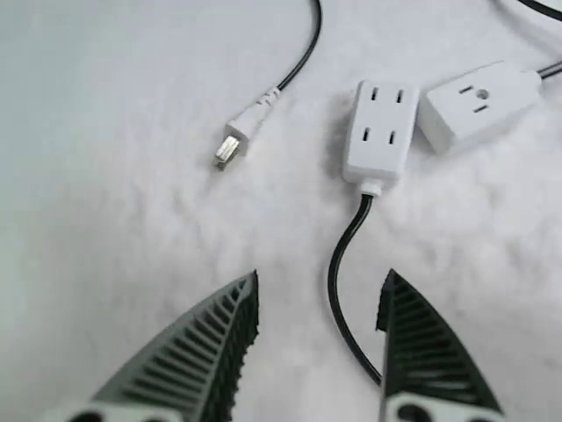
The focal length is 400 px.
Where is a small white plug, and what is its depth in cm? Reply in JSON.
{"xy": [241, 129], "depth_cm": 17.0}
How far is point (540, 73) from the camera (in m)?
0.175
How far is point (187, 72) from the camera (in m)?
0.202
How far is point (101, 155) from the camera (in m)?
0.196
